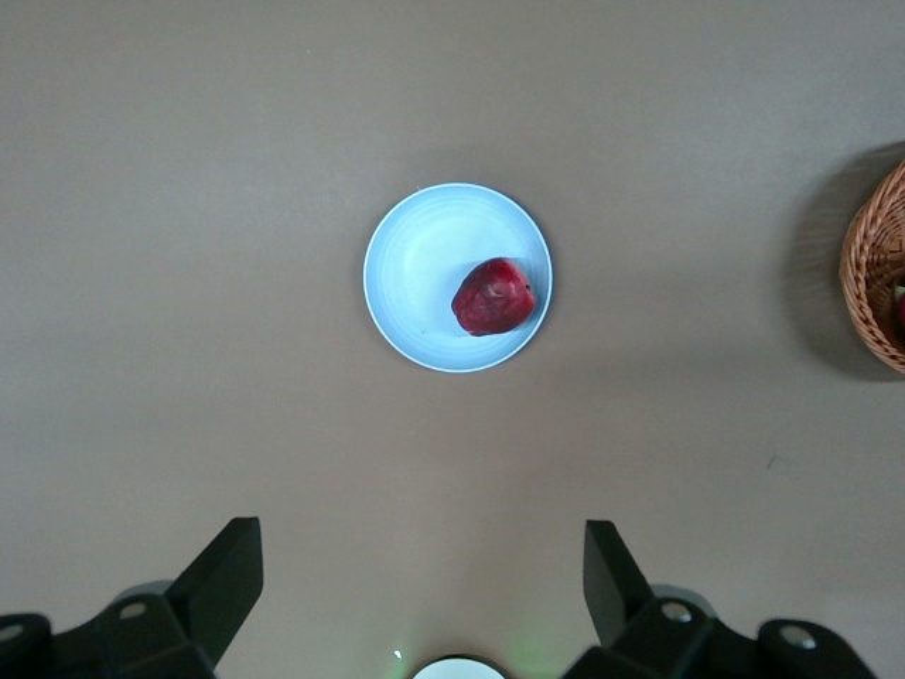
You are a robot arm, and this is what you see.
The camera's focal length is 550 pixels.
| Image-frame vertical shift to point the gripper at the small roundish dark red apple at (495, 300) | up |
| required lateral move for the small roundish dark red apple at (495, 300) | right |
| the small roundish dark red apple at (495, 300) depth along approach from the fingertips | 14.9 inches |
